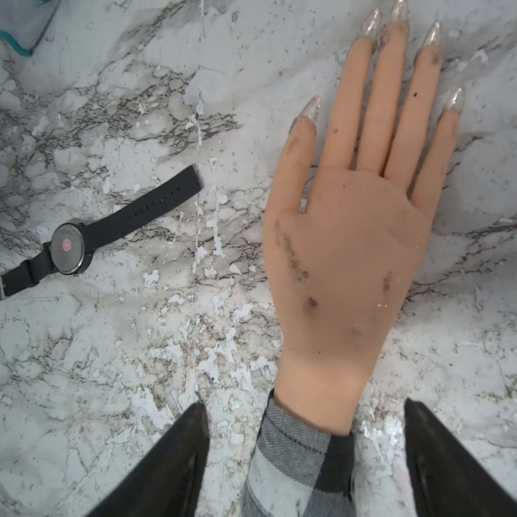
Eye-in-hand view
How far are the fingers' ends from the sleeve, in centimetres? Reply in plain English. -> The sleeve is located 5.8 cm from the end effector's fingertips.
